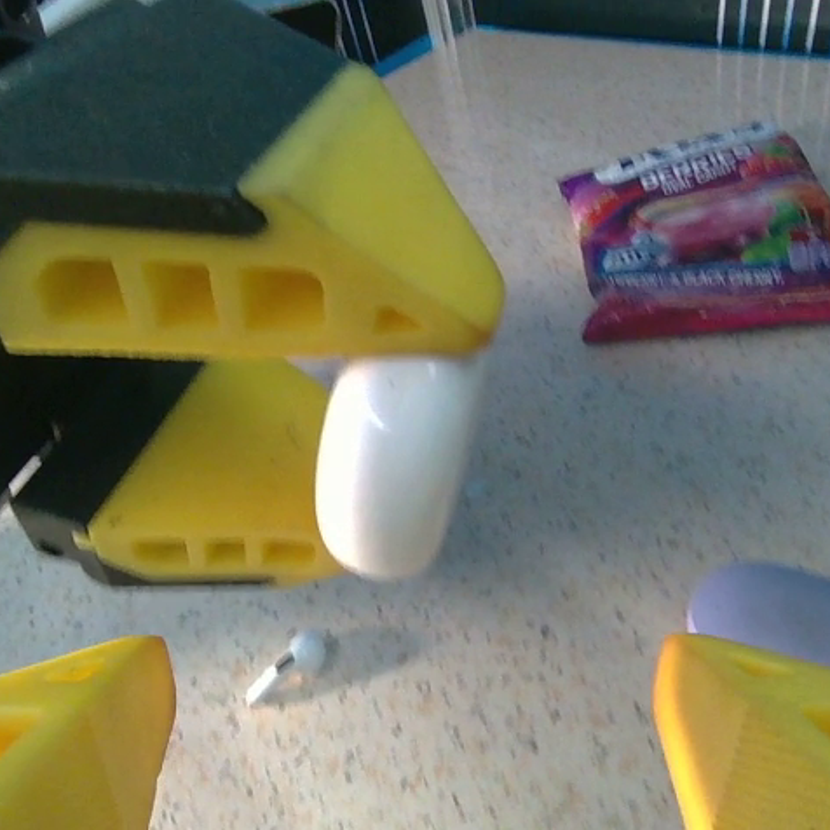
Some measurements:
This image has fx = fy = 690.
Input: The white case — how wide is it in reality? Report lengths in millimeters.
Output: 20
